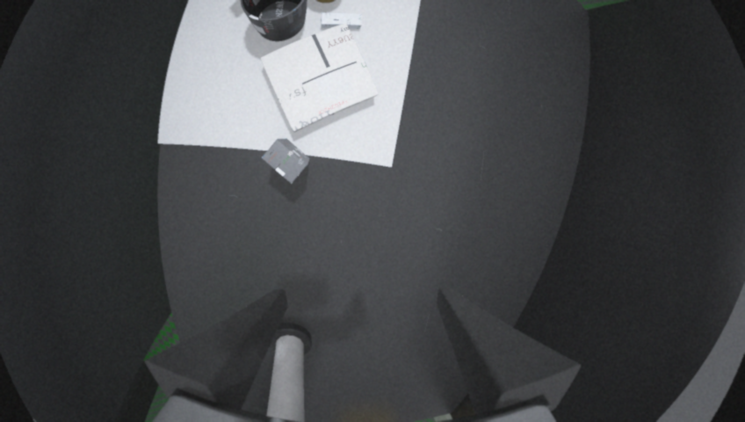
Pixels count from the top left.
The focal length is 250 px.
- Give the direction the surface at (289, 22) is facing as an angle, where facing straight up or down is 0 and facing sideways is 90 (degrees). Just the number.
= 89
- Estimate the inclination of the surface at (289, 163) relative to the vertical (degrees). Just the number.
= 90
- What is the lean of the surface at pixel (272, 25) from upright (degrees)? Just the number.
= 1
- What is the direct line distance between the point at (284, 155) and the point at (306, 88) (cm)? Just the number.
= 11
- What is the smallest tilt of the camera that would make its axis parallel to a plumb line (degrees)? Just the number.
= 21
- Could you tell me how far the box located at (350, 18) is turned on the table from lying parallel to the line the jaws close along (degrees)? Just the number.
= 1
